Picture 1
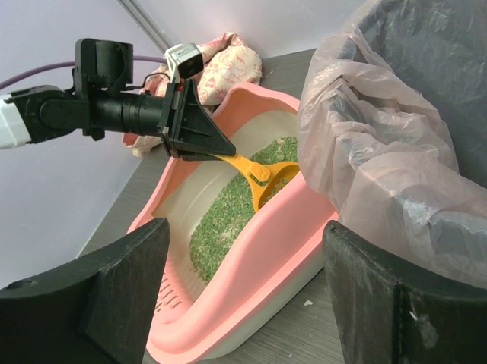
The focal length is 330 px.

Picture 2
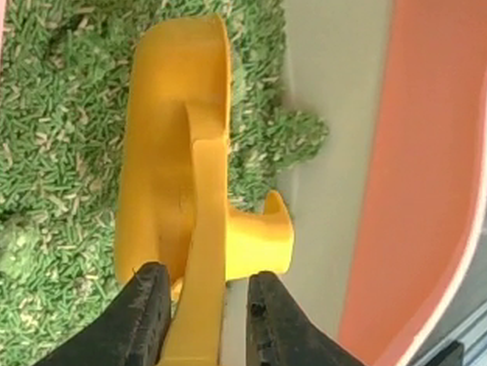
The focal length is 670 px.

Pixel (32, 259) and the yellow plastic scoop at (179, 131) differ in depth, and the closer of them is the yellow plastic scoop at (179, 131).
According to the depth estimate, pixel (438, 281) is 0.290 m from the camera.
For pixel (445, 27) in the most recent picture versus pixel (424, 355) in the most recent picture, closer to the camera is pixel (445, 27) in the most recent picture.
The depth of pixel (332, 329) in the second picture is 0.340 m.
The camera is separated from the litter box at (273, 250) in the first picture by 0.337 m.
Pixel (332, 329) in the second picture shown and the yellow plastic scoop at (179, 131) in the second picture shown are 0.180 m apart.
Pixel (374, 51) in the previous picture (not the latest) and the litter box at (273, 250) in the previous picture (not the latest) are 0.209 m apart.
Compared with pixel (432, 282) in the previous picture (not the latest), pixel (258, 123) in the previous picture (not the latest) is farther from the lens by 0.474 m.
